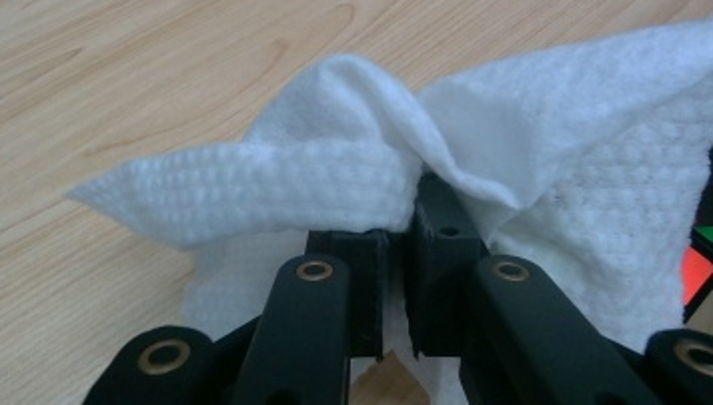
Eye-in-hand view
Distance of the bunched white wipe located at <541, 149> from the lens (cm)?
Answer:
I'd estimate 6.0 centimeters.
Can you tell how far point <41, 89> is from the camera (cm)?
Answer:
Around 18.5 centimeters.
Roughly how far is point <261, 65> from the bunched white wipe located at <541, 149> in the actual scene (cm)?
Answer:
Roughly 16.0 centimeters.
Camera distance of point <373, 369> (cm)?
Answer:
That's 13.7 centimeters.
